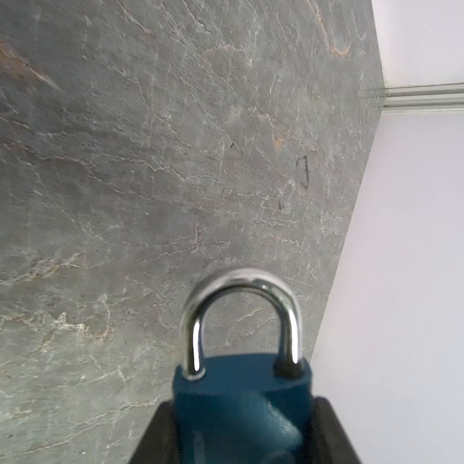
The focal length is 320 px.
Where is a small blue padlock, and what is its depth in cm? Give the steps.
Pixel: (244, 403)
Edge pixels: (173, 385), (311, 380)
Apparent size = sqrt((311 - 173)^2 + (385 - 380)^2) = 138 px
Real size ≈ 3.6 cm
Depth = focal length * real size / apparent size = 320 * 3.6 / 138 = 8.3 cm
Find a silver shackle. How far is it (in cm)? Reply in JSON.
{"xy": [256, 281], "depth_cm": 7.8}
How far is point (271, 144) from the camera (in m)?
0.321
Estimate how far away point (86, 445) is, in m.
0.206
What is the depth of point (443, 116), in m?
0.617
